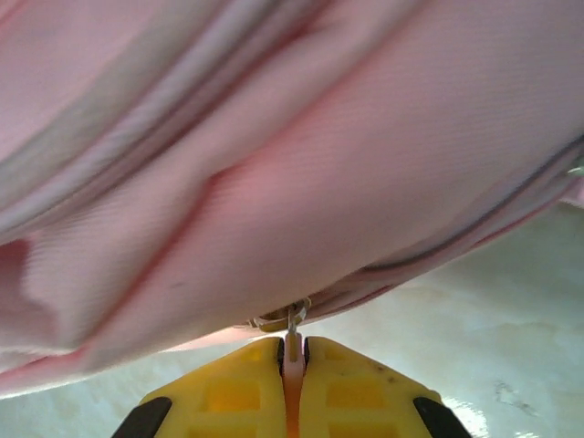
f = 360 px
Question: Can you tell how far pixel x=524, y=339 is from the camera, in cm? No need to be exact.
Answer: Close to 13 cm.

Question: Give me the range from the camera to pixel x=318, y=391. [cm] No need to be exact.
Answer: It's roughly 7 cm from the lens.

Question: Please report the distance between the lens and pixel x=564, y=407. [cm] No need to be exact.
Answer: 13 cm or so.

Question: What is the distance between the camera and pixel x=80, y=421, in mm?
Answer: Maybe 217 mm.

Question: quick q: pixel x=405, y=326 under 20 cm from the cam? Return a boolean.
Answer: true

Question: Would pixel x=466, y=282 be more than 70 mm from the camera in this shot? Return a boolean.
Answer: true

